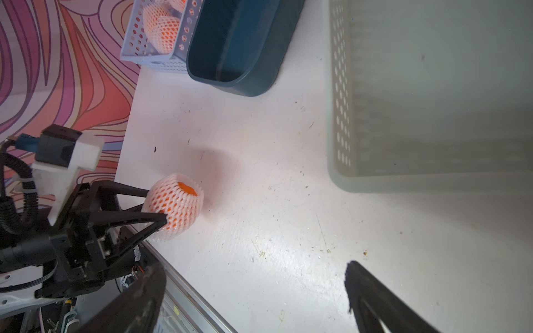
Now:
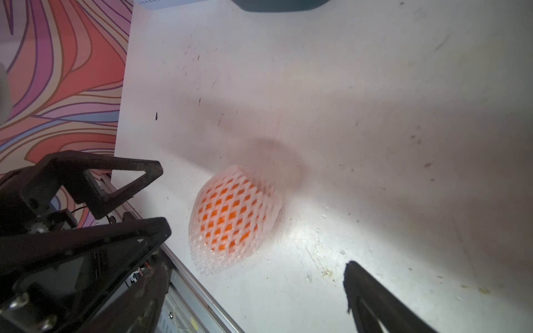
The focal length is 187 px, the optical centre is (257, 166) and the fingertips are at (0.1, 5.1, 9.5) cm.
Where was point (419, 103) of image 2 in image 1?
[303, 154]
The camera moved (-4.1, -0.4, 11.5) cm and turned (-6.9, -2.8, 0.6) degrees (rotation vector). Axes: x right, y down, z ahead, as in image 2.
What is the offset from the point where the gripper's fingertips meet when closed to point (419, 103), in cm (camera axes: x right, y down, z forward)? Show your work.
Same point in image 1: (303, 154)
Lens distortion: small
Corrected for the turn = (303, 154) rotated by (6.9, 2.8, -0.6) degrees = (313, 130)
Shift in x = 313 − 419 = -106 px
Pixels from centre = 313 − 257 = 56 px
Depth = (focal length × move right − pixels from centre × move ahead) ÷ shift = (187 × (-4.1) − 56 × 11.5) ÷ (-106) = (-766.7 − 644) ÷ (-106) = -1410.7 ÷ (-106) = 13.3 cm
Right of the camera ≈ 11.6 cm
Down from the camera ≈ -4.1 cm
From the fingertips = (right, down, depth) − fingertips = (11.6, -4.1, 13.3) − (0.1, 5.1, 9.5) = (11.5, -9.2, 3.8) cm
If I closed now, would that point be between the fingertips? no
